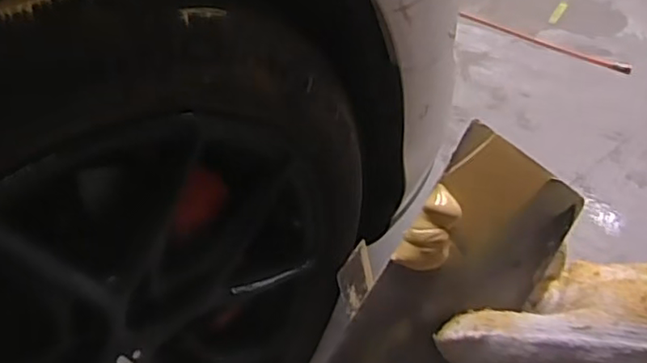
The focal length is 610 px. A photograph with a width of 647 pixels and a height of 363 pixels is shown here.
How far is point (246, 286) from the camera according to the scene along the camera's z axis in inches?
26.76

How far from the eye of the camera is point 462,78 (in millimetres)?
1951

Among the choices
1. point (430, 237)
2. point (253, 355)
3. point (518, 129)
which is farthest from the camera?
point (518, 129)

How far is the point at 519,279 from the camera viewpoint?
0.288 metres

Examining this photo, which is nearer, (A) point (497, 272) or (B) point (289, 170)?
(A) point (497, 272)

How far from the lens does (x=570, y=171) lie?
1568 millimetres

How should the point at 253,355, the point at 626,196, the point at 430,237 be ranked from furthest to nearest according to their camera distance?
1. the point at 626,196
2. the point at 253,355
3. the point at 430,237

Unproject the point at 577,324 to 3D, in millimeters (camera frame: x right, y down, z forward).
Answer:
(112, 63, 268)

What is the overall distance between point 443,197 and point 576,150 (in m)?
1.514

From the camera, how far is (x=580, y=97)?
1.884 m

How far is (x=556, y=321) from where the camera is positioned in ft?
0.892

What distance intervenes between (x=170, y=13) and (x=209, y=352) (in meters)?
0.414

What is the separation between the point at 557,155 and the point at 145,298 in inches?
51.64

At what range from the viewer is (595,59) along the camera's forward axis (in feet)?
6.831

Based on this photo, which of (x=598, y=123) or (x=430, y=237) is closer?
(x=430, y=237)

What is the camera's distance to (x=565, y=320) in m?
0.271

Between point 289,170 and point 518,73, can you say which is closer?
point 289,170

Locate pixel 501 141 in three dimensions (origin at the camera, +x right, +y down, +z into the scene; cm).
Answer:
(7.9, -1.8, 27.0)

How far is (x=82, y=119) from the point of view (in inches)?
16.23

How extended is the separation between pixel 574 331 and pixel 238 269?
0.445 meters

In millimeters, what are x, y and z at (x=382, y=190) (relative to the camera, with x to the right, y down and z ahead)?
(81, 12, 833)

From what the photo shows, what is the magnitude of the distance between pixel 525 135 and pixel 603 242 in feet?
1.276

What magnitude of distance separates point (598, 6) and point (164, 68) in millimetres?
2513
